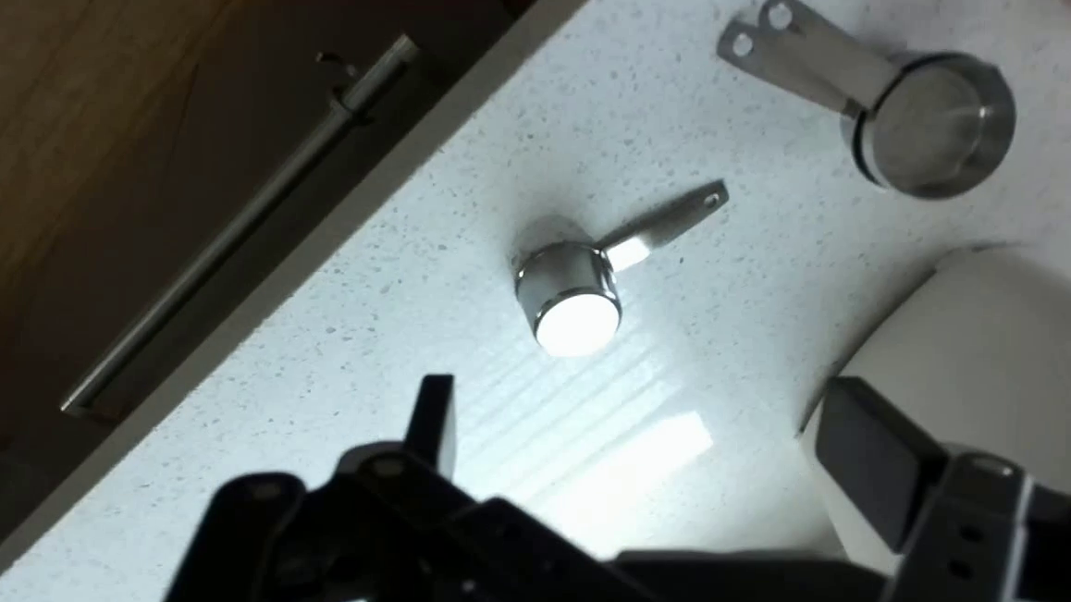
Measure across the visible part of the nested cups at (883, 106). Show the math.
Real size: about 12.9 cm
Opposite edges: (715, 50), (1009, 149)
Size in pixels = sqrt((1009 - 715)^2 + (149 - 50)^2) = 310 px
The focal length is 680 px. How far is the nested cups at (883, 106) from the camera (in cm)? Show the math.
Depth = focal length * real size / size in pixels = 680 * 12.9 / 310 = 28.3 cm
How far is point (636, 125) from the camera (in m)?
0.311
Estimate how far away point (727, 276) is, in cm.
38.9
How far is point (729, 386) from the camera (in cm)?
46.1
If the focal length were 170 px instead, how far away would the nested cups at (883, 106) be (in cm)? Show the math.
Depth = focal length * real size / size in pixels = 170 * 12.9 / 310 = 7.1 cm
